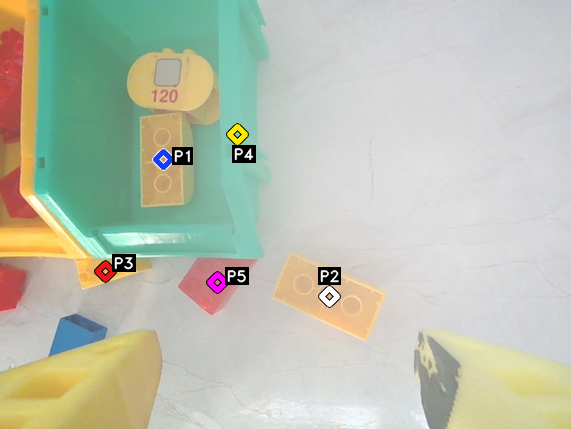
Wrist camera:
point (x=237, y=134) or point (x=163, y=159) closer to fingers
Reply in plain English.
Closer one's point (x=237, y=134).
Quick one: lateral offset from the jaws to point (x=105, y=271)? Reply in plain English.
Probably 5.1 inches left.
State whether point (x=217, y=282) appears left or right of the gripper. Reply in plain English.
Point (x=217, y=282)? left.
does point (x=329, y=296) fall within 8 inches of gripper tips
yes
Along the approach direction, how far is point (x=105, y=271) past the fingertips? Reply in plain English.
Still 5.5 inches.
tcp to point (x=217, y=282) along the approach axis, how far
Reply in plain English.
About 4.7 inches along the axis.
